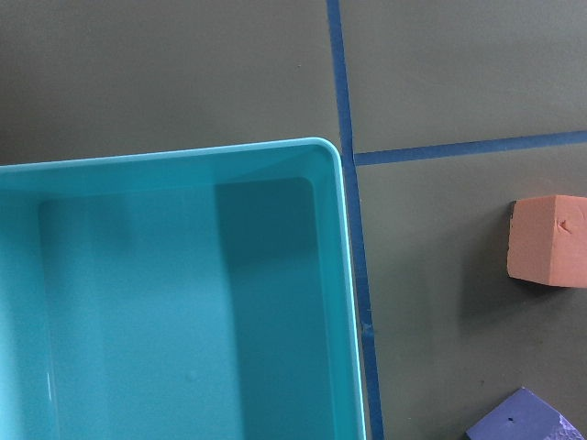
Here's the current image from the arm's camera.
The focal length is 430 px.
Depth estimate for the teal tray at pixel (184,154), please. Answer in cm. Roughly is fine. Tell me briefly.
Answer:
About 24 cm from the camera.
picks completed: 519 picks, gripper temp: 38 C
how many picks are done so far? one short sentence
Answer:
519 picks have been completed.
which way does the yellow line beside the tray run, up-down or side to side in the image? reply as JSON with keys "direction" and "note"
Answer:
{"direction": "up-down", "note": "the line beside the tray is blue, not yellow"}
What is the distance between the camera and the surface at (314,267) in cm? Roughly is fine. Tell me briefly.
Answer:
34 cm, roughly.
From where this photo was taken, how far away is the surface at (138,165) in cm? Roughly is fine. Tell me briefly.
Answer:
Close to 25 cm.
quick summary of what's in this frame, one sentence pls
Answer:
An empty teal tray sits on a grey surface marked with blue lines, with a salmon-coloured block and part of a purple-blue block on the right.
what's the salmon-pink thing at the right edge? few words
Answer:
a small block
